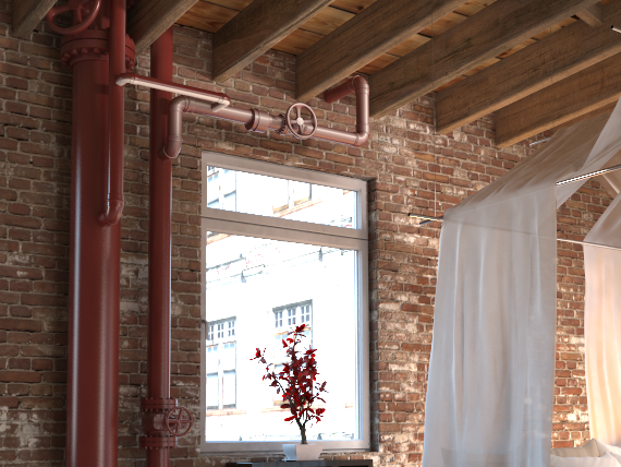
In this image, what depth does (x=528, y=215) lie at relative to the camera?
4426 mm

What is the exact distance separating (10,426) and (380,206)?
2.80m

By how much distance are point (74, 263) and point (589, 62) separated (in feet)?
10.5

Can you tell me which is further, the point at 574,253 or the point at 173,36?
the point at 574,253

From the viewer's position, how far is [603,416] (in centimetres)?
546

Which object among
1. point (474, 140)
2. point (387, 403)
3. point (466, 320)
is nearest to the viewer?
point (466, 320)

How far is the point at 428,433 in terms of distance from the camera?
468 centimetres

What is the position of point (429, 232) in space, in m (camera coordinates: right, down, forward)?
(0.82, 0.00, 6.64)

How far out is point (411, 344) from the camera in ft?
20.9

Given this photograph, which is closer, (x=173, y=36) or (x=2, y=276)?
(x=2, y=276)

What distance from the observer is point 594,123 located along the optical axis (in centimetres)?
515

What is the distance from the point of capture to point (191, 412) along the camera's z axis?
17.7 ft

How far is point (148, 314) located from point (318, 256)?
141 cm

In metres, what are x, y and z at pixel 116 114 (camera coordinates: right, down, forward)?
(-0.97, -0.59, 4.95)

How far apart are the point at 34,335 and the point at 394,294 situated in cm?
243

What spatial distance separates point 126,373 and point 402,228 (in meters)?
2.21

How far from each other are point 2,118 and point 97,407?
1.58 meters

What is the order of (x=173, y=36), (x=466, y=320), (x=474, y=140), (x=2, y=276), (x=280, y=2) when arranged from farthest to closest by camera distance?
(x=474, y=140) > (x=173, y=36) > (x=280, y=2) > (x=2, y=276) > (x=466, y=320)

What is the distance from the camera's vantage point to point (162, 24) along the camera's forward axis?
5.17 m

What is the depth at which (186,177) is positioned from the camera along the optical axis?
222 inches

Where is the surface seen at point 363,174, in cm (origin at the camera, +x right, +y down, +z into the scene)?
(35, -38, 640)

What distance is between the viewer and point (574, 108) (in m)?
6.56
